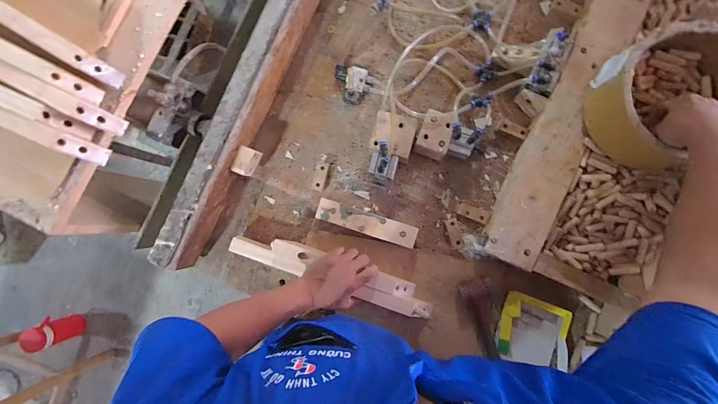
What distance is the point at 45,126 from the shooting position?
50.4 cm

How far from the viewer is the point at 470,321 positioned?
0.662 metres

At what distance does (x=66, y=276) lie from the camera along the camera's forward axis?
155.3 centimetres

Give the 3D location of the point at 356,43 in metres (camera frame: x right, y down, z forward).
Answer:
(-0.006, -0.358, 0.732)

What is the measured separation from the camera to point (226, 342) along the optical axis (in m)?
0.474

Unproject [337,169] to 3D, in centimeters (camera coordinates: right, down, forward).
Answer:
(-4.7, -7.1, 71.3)

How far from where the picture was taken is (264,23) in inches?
25.12

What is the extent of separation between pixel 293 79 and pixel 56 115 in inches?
16.72

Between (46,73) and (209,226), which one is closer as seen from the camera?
(46,73)

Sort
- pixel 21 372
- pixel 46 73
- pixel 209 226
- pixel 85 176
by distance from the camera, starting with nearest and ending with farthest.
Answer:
pixel 46 73
pixel 85 176
pixel 209 226
pixel 21 372

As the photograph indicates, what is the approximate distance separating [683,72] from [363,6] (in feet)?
2.047

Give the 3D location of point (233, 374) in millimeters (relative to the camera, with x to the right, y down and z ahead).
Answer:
(-106, 146, 274)

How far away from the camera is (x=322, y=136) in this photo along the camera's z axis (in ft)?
2.365

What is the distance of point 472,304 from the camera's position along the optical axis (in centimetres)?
65.9

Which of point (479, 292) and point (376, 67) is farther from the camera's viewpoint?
point (376, 67)

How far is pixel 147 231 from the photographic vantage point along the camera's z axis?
2.304 feet

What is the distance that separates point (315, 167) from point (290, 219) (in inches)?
5.06

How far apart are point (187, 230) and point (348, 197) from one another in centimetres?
33.2

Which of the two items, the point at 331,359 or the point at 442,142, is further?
the point at 442,142

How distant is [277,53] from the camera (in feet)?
2.189

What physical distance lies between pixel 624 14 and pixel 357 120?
0.562m

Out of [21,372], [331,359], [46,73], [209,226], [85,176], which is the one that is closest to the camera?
[331,359]

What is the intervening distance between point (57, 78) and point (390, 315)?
72.5 centimetres
